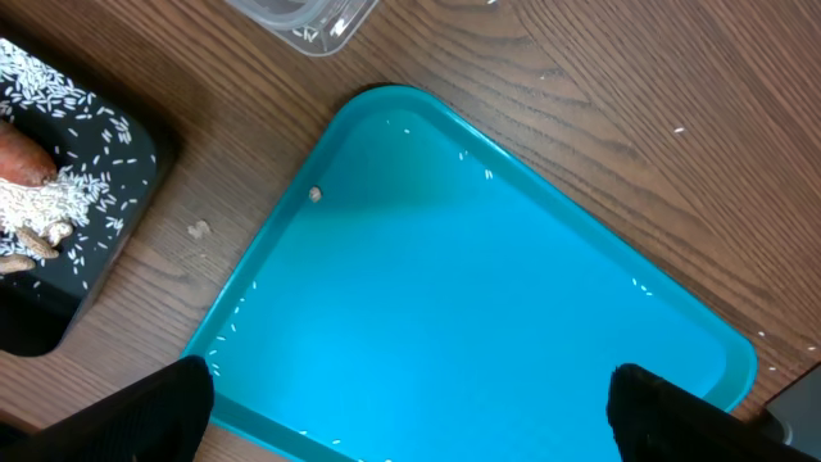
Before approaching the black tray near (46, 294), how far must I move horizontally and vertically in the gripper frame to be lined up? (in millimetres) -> Left 266 mm and down 101 mm
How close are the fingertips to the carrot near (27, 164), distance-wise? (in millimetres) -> ~295 mm
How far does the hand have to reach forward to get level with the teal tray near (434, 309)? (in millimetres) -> ~196 mm
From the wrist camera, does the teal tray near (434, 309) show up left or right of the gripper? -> Right
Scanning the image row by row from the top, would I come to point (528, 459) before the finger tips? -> No
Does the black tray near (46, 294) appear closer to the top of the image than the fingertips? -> Yes
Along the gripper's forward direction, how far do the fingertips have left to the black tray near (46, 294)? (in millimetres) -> ~178 mm
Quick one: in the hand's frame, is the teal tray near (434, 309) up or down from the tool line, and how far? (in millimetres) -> Down 126 mm
